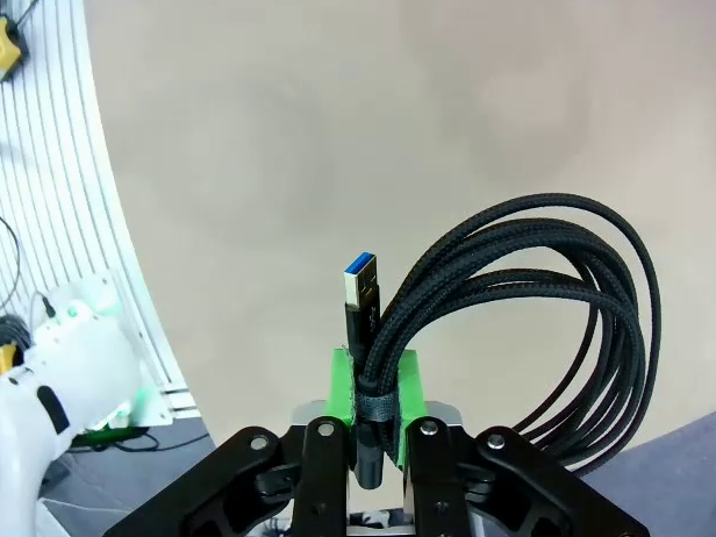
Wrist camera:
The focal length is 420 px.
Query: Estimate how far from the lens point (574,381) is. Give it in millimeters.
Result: 336 mm.
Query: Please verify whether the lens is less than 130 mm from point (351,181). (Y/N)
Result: N
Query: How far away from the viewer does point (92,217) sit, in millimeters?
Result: 502 mm from the camera.
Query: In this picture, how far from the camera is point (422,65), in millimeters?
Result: Close to 287 mm.
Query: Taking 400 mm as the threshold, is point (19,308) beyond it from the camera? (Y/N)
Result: Y
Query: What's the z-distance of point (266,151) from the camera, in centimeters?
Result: The camera is 31.5 cm from point (266,151).
